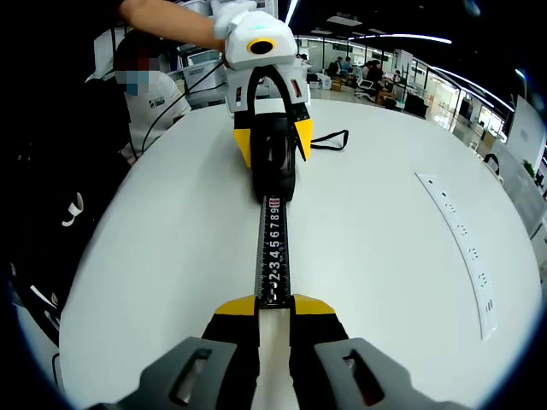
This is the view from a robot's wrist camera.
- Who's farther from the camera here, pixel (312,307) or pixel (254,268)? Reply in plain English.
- Out of pixel (312,307) and pixel (254,268), the one further from the camera is pixel (254,268).
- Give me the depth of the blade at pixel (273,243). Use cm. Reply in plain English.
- In camera coordinates, the blade at pixel (273,243) has a depth of 14.9 centimetres.
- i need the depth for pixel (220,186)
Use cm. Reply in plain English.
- From where the picture was taken, pixel (220,186) is about 22.8 centimetres away.
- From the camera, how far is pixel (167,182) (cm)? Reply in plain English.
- Measured from the camera, pixel (167,182) is 24.5 centimetres away.
